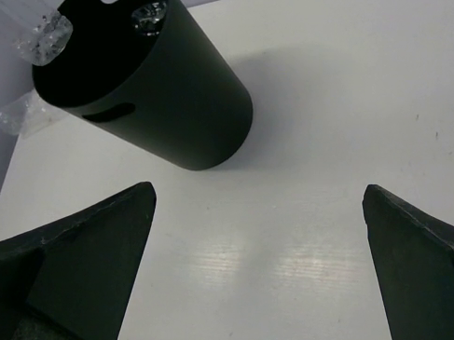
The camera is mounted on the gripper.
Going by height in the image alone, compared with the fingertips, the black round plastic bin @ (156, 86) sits higher.
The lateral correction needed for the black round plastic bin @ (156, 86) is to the left.
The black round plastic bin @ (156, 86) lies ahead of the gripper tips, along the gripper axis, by 21.7 centimeters.
